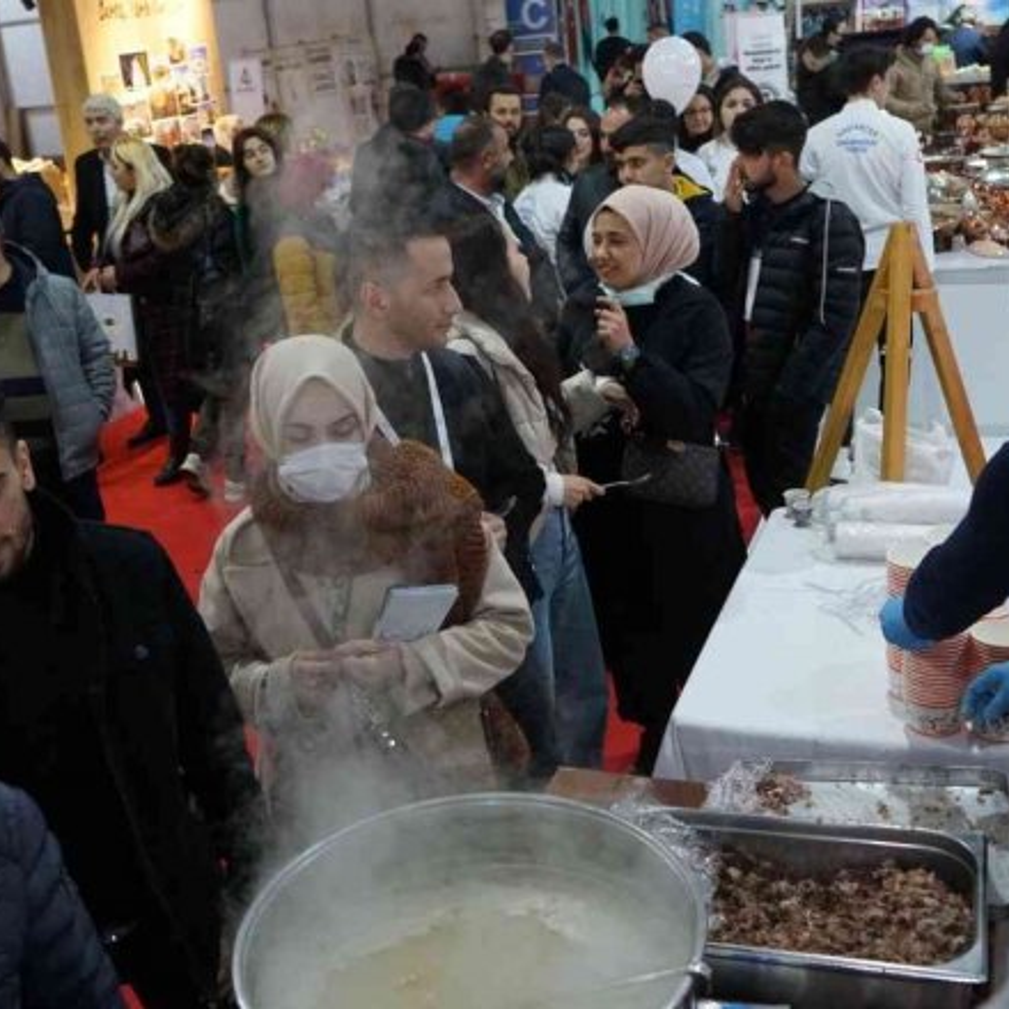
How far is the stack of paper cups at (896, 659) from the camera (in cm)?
235.7
